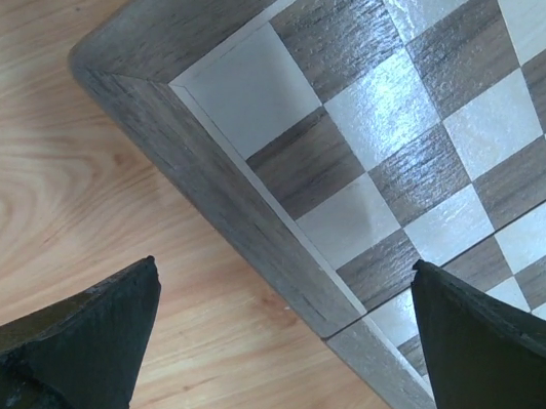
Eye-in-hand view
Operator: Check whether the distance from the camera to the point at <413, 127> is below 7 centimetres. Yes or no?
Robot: no
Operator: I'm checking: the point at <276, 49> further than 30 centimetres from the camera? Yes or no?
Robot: no
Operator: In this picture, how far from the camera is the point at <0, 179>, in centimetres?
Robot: about 16.1 centimetres
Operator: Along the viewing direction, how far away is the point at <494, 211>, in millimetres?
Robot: about 172 millimetres
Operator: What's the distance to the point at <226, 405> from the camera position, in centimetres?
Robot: about 23.9 centimetres
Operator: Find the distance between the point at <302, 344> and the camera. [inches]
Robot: about 8.9 inches
